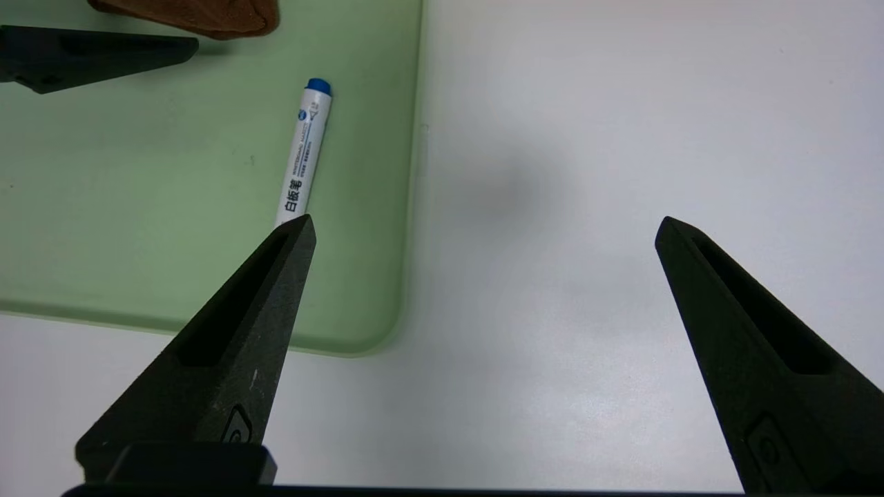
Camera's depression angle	81 degrees
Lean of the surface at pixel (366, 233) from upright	90 degrees
